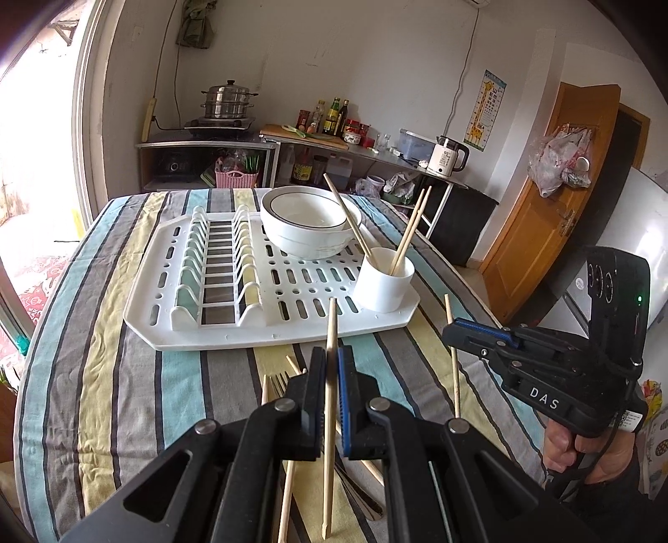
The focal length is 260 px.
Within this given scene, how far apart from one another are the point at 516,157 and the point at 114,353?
2.383 meters

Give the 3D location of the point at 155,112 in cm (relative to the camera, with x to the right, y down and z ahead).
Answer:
(-93.0, -92.9, 88.9)

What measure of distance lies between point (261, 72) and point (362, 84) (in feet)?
2.077

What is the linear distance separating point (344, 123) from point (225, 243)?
1409 millimetres

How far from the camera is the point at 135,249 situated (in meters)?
0.327

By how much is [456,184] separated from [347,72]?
973 millimetres

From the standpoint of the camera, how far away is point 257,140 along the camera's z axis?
1.063 metres

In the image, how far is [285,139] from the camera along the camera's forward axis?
105.0cm

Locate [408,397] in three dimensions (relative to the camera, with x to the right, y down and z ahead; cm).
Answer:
(8.8, 12.3, 25.9)

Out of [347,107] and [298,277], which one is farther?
[347,107]

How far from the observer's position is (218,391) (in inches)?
8.51

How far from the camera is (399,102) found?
52.28 inches

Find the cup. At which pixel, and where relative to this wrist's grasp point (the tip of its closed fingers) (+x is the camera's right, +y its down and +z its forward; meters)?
[383,281], offset (0.064, -0.042, 0.174)

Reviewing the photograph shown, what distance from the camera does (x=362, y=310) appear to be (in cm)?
33.4

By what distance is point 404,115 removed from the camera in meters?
1.388

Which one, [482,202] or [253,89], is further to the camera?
[482,202]

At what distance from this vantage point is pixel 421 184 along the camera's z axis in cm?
171.7

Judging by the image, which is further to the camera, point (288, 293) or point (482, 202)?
point (482, 202)
